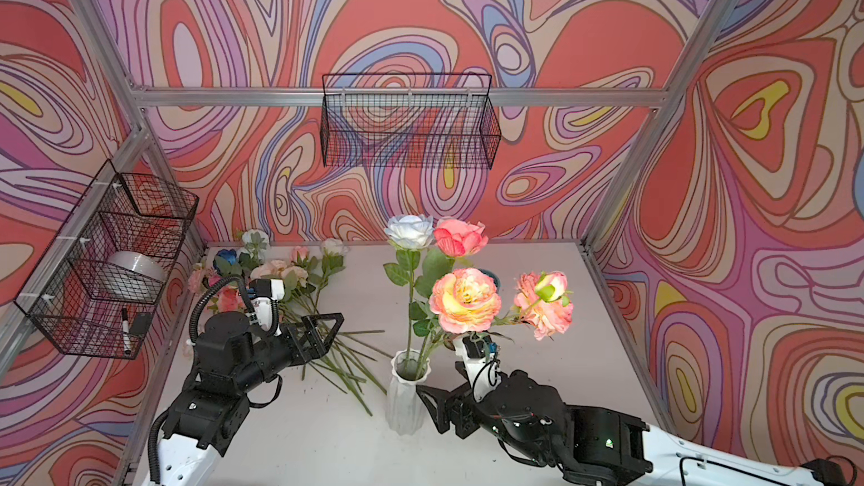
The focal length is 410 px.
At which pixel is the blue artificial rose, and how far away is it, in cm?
(229, 255), 108.1 cm
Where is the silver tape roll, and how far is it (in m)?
(136, 264), 0.744 m
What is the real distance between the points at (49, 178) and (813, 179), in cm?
124.3
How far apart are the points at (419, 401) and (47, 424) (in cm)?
63.3
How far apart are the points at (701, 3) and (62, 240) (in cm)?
128.4
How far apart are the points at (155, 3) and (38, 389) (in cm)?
74.1
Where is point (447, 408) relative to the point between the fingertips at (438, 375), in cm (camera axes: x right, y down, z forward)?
-0.1, 2.5, -9.4
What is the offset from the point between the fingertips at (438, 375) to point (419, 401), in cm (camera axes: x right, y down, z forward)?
-2.3, 6.2, 7.4
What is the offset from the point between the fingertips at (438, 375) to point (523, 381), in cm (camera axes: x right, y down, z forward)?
7.3, -3.5, -18.4
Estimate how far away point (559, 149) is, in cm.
107.0
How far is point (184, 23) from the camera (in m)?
0.83
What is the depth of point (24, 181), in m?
0.65
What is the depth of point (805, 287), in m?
0.64
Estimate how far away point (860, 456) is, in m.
0.57
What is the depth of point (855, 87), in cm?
57.9
